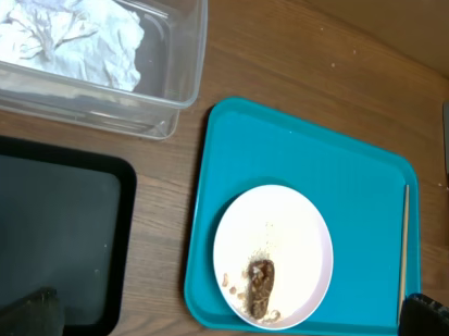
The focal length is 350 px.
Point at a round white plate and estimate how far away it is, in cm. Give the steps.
Position in the image: (271, 228)
Edges: (272, 185), (272, 328)
Span in pixels = 328 - 185 = 143 px
True span ≈ 18.5 cm
Depth = focal length · true span / span in pixels = 350 · 18.5 / 143 = 45.3 cm
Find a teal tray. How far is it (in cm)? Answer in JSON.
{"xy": [269, 148], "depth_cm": 51.5}
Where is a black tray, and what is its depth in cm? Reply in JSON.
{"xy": [8, 208], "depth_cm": 35.6}
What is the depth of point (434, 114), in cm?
72.1
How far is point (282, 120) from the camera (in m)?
0.53
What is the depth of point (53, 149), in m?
0.37
